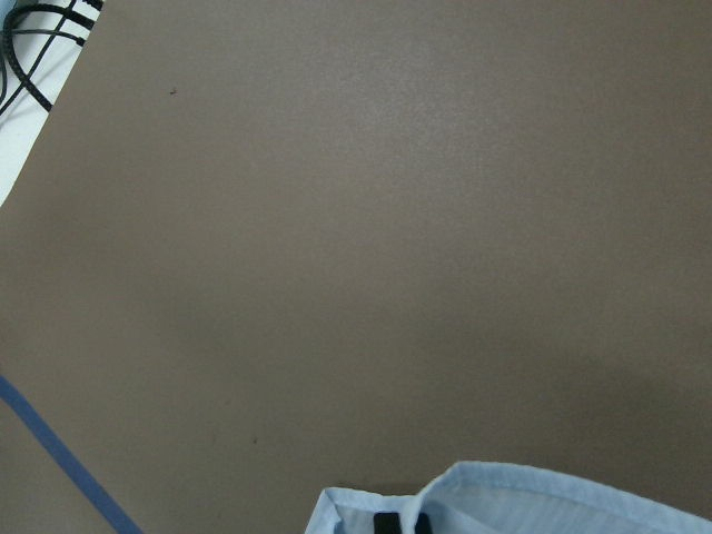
Query: From this vantage point, how far off is the point at x=198, y=368 in millimetres?
Result: 234 mm
Query: ok so the point at x=572, y=286 and the point at x=268, y=327, which one is further away from the camera in this shot
Result: the point at x=268, y=327
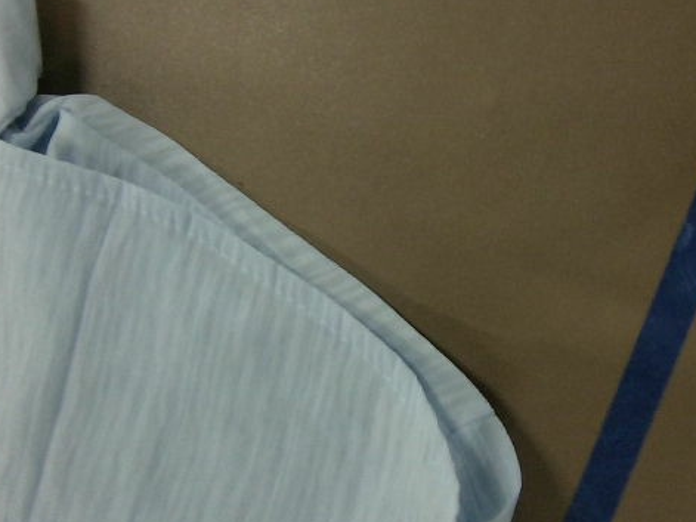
Query: From this vantage point, how far off is the point at x=31, y=289 in millimetres?
Result: 207 mm
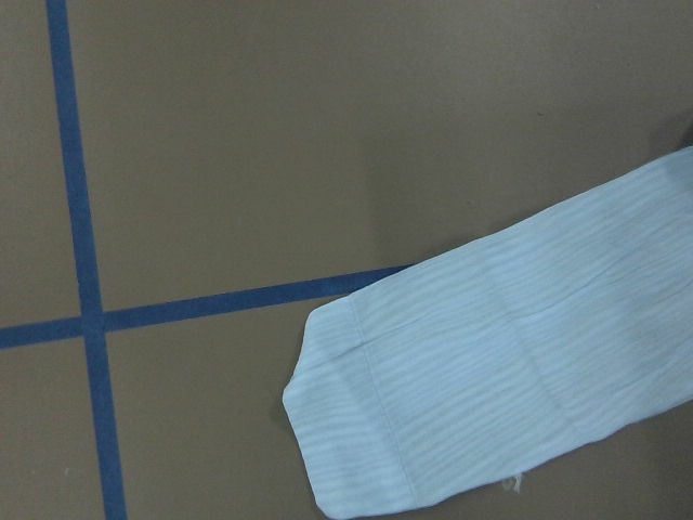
Query: From this vantage point, how far off is the point at x=52, y=353 in millimetres?
Result: 244 mm
